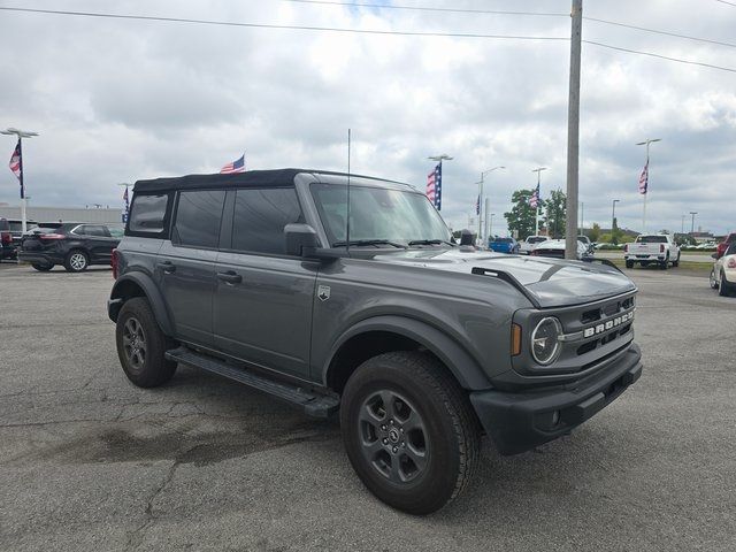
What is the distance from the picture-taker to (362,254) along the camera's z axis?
343 centimetres

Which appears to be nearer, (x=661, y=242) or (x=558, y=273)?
(x=558, y=273)

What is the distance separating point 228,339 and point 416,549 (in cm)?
214

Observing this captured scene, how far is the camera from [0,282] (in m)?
14.3

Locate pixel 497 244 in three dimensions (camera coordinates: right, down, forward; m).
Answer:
(9.36, -2.29, 37.91)

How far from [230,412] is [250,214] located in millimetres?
1687

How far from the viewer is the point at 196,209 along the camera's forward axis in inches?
180

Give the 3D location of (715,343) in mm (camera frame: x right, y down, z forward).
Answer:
(4945, 956, 7449)

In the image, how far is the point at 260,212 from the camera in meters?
3.95

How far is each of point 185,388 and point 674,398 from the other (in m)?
4.64

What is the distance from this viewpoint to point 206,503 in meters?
2.96

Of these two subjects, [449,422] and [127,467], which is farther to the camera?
[127,467]

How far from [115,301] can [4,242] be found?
20.1 m

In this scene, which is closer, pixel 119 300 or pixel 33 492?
pixel 33 492

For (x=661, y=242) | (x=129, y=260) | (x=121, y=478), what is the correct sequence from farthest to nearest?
1. (x=661, y=242)
2. (x=129, y=260)
3. (x=121, y=478)

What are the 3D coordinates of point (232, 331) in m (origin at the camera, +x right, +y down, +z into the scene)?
(-1.02, 0.42, 3.97)

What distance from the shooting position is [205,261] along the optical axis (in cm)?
423

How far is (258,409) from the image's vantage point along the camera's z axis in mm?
4477

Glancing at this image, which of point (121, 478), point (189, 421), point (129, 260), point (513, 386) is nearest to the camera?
point (513, 386)

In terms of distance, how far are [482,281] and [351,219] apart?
136 centimetres

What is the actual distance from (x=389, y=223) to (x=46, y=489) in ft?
9.19

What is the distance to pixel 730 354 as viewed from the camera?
22.2 feet

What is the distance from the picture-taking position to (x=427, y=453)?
108 inches
